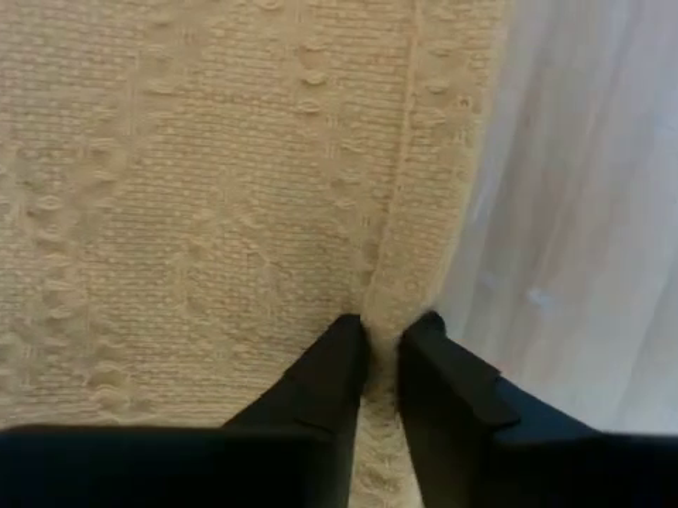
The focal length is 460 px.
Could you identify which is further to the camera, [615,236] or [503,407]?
[615,236]

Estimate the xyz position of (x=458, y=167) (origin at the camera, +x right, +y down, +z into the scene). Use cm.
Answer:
(2.3, -1.7, 9.0)

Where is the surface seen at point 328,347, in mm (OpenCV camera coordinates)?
(-2, 17, 85)

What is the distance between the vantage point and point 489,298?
9.7 cm

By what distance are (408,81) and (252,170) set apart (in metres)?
0.035

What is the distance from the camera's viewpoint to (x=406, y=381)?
0.090 meters

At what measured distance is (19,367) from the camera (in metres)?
0.099

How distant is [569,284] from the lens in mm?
97

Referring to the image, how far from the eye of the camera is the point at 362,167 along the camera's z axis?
9.2 cm

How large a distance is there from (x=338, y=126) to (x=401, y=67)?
1.6 centimetres

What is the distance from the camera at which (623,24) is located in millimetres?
83

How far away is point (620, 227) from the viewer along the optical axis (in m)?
0.093

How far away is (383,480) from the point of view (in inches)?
4.20

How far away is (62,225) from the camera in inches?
3.59

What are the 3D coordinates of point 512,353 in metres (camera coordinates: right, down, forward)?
(0.038, 0.022, 0.102)

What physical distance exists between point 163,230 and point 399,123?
5.3cm

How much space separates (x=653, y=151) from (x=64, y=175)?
0.376ft

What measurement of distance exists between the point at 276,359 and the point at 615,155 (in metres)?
0.080

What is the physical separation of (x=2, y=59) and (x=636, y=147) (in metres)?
0.121

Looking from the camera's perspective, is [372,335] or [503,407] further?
[372,335]

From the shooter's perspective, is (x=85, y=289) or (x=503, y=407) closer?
(x=503, y=407)
